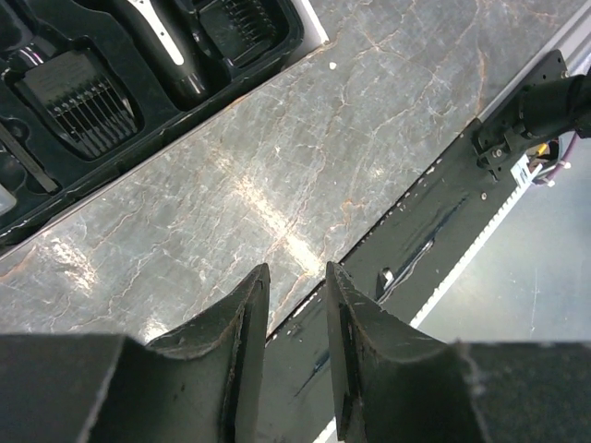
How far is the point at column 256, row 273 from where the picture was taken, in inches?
around 5.2 inches
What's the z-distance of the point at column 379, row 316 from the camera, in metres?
around 0.089 metres
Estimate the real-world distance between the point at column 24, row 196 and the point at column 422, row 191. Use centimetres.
around 35.3 centimetres
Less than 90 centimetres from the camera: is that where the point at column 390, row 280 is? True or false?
true
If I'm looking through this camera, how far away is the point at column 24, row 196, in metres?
around 0.201 metres
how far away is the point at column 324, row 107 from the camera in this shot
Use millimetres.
around 339 millimetres
